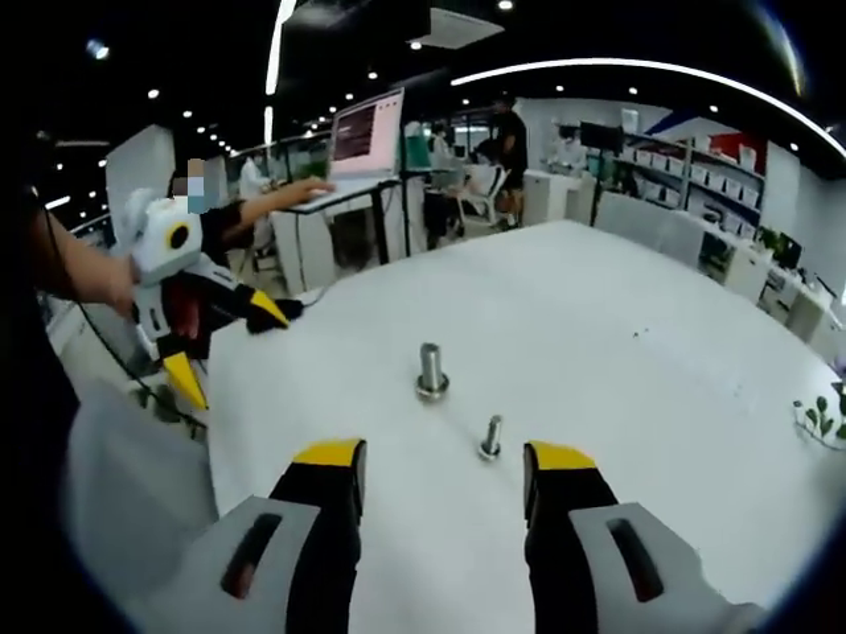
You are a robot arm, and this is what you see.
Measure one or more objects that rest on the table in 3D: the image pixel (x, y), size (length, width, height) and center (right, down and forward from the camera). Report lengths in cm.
- silver metal bolt: [489, 449]; [1.5, 1.4, 4.9]; [5.7, 10.5, 21.5] cm
- silver metal bolt: [432, 383]; [3.4, 1.9, 6.3]; [1.0, 5.9, 27.7] cm

